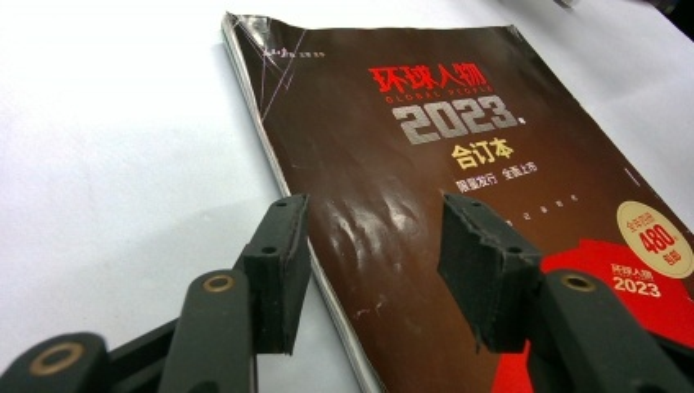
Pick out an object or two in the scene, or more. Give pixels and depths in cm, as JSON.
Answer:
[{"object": "thick dark book", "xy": [459, 182], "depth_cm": 16.3}]

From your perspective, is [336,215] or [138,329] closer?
[138,329]

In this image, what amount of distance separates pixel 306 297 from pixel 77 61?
130mm

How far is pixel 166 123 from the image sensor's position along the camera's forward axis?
138 millimetres

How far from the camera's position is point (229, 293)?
0.212ft

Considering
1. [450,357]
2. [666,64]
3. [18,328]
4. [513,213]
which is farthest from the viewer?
[666,64]

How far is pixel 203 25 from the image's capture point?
0.172m

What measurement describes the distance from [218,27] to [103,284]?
0.130 m

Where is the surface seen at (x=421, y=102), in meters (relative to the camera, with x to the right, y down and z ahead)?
(0.039, -0.049, 0.183)

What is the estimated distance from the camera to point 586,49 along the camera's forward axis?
11.67 inches

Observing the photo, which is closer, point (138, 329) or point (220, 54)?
point (138, 329)

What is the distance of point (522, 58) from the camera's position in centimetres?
24.1

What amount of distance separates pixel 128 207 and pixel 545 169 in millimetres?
193

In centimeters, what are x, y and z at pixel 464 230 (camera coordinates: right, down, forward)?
(2.8, 0.8, 8.5)

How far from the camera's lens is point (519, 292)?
0.232ft

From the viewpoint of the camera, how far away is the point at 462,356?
12.2 cm

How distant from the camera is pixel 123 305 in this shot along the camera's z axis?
0.103m

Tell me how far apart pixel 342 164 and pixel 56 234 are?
0.099m
